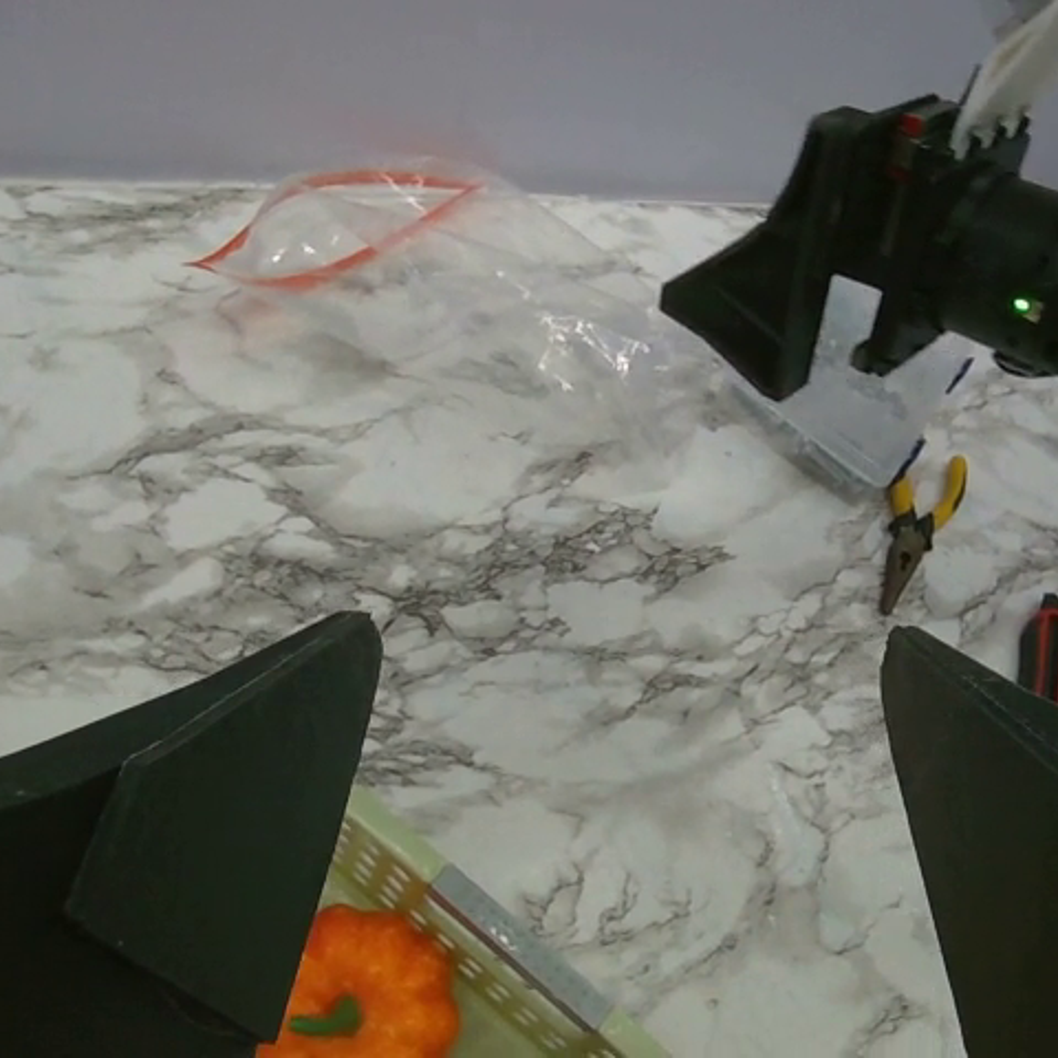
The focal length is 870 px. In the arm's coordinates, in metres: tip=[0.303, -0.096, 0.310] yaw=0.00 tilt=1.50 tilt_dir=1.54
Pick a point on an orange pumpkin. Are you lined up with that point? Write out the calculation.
Orange pumpkin: at (355, 1003)
Spot straight below the gripper: (457, 907)
Error right in the picture ≈ -0.029 m
Error up in the picture ≈ -0.029 m
Picture right, in the arm's axes = (cos(yaw), sin(yaw)) = (cos(0.00), sin(0.00)) = (1.000, 0.000)
Picture up, in the arm's axes = (-sin(yaw), cos(yaw)) = (0.000, 1.000)
Move = error right × picture right + error up × picture up = -0.029 × (1.000, 0.000) + (-0.029) × (0.000, 1.000) = (-0.029, -0.029) m
Target = tip + move = (0.303, -0.096) + (-0.029, -0.029) = (0.274, -0.125) m
Distance to move = √((-0.029)² + (-0.029)²) = 0.041 m
Lined up (within 0.02 m)? 0.041 ≥ 0.02, so no
